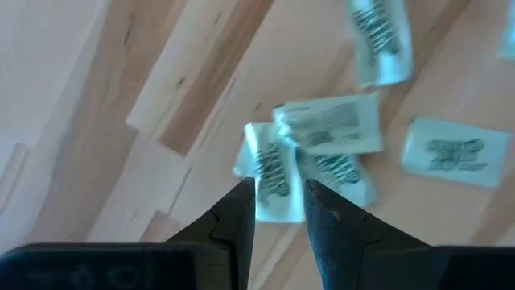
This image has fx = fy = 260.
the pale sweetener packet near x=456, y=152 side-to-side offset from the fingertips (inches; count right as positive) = +4.5
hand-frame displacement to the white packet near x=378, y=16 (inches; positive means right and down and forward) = [+2.3, -3.0, +2.8]
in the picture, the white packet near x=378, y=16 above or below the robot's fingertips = above
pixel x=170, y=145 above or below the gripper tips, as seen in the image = above
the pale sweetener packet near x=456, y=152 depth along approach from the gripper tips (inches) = 2.2
